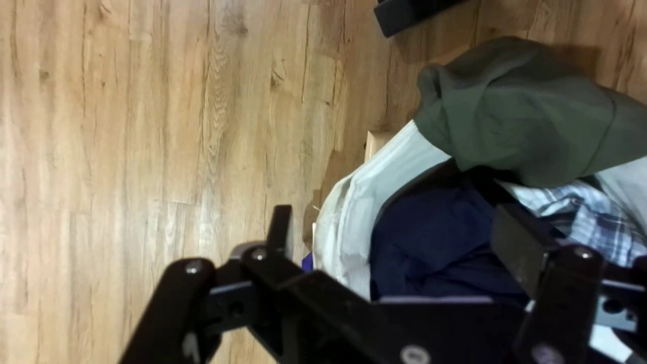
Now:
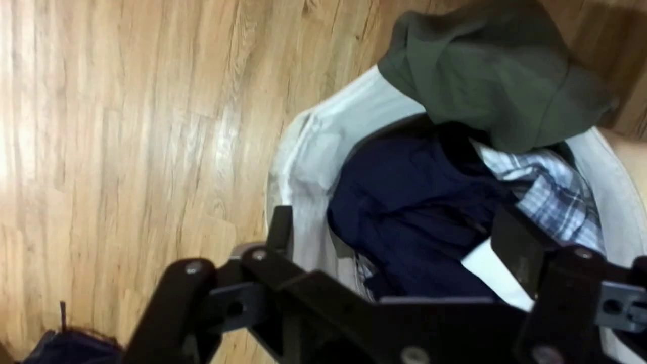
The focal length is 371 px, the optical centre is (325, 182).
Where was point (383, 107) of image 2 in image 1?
[412, 162]
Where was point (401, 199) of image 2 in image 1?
[446, 255]
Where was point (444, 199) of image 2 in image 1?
[487, 246]
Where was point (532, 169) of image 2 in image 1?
[569, 200]
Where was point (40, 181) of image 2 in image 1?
[0, 307]
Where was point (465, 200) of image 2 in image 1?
hidden
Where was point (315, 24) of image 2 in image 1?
[284, 96]
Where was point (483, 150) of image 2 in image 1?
[515, 190]
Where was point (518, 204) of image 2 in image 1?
[569, 238]
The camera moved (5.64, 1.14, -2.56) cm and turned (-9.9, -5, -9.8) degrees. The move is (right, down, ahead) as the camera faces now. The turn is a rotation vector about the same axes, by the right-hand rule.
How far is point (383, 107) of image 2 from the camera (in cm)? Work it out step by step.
Match in image 1: (412, 162)
Lens distortion: small
Without the rotation = (412, 162) rotated by (9.9, 5, 9.8) degrees = (457, 114)
Shift in x = 457 − 383 = 74 px
Pixels from centre = 457 − 325 = 132 px
Depth = (focal length × move right − pixels from centre × move ahead) / shift = (371 × 5.64 − 132 × (-2.56)) / 74 = (2092.44 − (-337.92)) / 74 = 2430.36 / 74 = 32.8 cm
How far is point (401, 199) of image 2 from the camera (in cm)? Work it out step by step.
Match in image 1: (446, 255)
Lens distortion: small
Without the rotation = (446, 255) rotated by (9.9, 5, 9.8) degrees = (470, 214)
Shift in x = 470 − 401 = 69 px
Pixels from centre = 470 − 325 = 145 px
Depth = (focal length × move right − pixels from centre × move ahead) / shift = (371 × 5.64 − 145 × (-2.56)) / 69 = (2092.44 − (-371.2)) / 69 = 2463.64 / 69 = 35.7 cm
